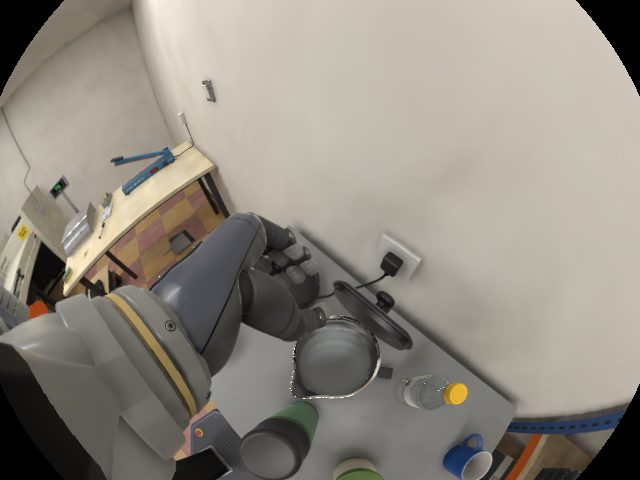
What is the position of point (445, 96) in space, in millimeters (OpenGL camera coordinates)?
(127, 145, -153)

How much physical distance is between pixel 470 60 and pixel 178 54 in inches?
43.77

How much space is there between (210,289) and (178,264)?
0.023m

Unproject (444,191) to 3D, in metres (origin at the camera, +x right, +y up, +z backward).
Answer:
(0.155, 0.060, -0.228)

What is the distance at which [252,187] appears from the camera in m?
0.784

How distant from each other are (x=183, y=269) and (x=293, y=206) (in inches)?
21.20

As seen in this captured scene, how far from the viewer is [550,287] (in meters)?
0.149

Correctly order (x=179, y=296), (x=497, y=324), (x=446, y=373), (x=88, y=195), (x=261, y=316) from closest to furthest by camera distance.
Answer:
(x=179, y=296), (x=261, y=316), (x=497, y=324), (x=446, y=373), (x=88, y=195)

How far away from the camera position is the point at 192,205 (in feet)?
6.722

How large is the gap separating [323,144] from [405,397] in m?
0.485

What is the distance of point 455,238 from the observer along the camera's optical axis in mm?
253

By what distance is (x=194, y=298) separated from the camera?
6.6 centimetres

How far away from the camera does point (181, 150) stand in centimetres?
123.2

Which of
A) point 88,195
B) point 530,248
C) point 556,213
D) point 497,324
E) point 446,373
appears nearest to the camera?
point 556,213

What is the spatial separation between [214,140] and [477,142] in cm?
98.8

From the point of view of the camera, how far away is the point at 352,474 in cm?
19.2

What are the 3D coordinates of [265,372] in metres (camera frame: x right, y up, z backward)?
(-0.123, -0.298, -0.400)

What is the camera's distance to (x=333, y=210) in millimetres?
454

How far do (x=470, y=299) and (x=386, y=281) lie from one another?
20.6 cm

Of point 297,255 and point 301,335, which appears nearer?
point 301,335

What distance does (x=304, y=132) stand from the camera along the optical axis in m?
0.358

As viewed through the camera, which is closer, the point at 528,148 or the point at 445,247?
the point at 528,148

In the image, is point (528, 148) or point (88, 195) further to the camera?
point (88, 195)
